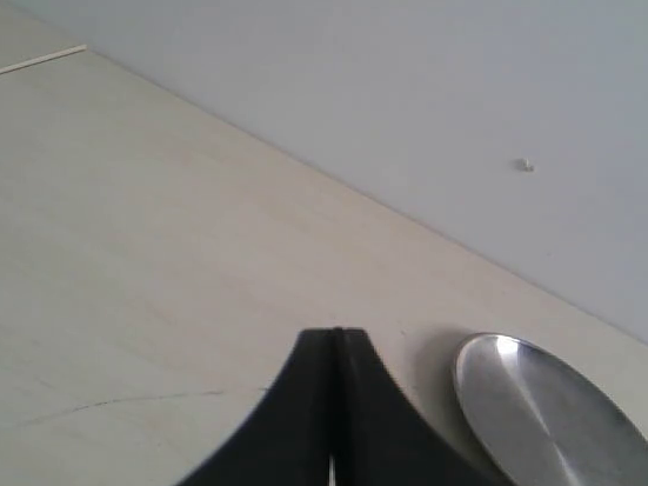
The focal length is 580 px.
> Could you tell me how far apart the surface at [4, 15] and the surface at [254, 253] really are?
approximately 17 inches
> Do you think the surface at [545, 251] or the surface at [254, 253] is closer to the camera?
the surface at [254, 253]
> Estimate the true distance between the surface at [574, 144] and the surface at [33, 371].
approximately 22 inches
